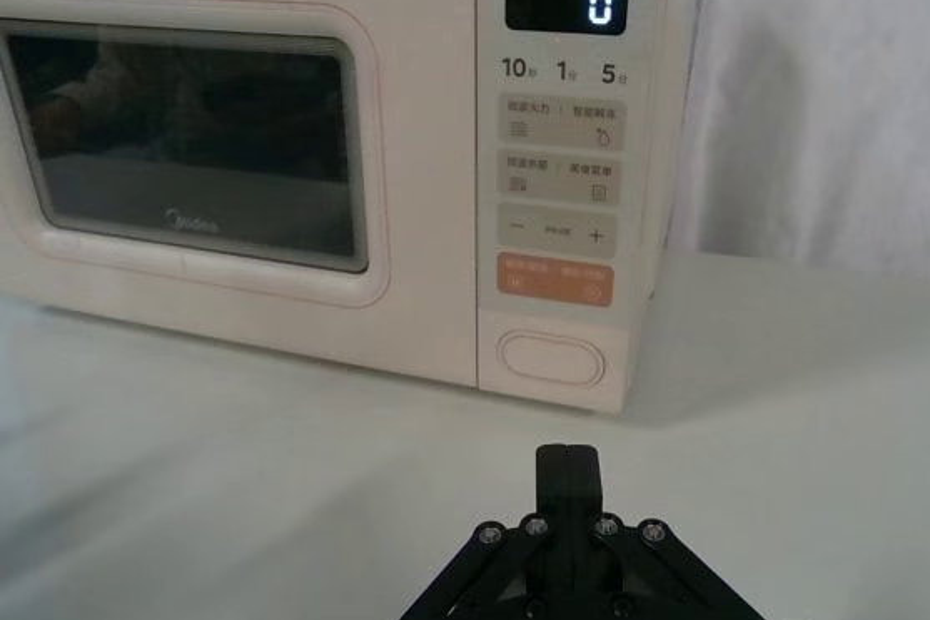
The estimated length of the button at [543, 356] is 2.2 inches.
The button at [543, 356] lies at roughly 13.8 inches from the camera.
